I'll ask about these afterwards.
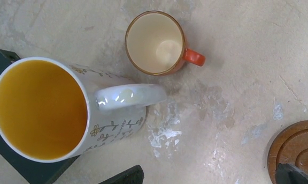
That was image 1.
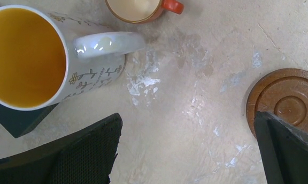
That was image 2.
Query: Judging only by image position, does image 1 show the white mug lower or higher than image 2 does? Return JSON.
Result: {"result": "lower"}
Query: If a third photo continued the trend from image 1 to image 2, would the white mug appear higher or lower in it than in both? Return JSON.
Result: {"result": "higher"}
